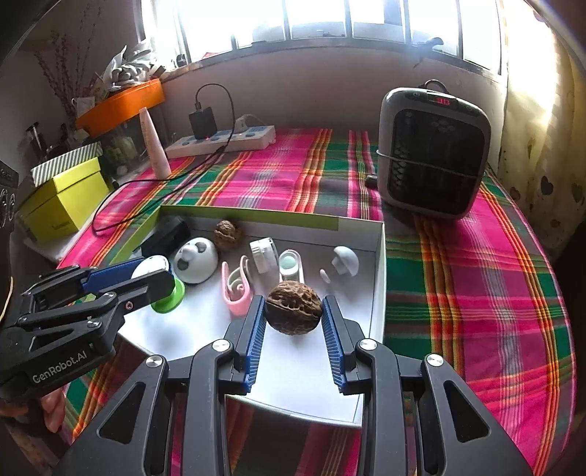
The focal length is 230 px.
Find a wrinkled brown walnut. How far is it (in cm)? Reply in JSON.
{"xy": [292, 306], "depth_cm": 10.8}
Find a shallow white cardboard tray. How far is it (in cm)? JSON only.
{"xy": [293, 384], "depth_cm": 12.5}
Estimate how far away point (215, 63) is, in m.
0.41
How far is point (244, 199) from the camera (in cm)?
27.0
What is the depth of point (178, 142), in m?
0.45
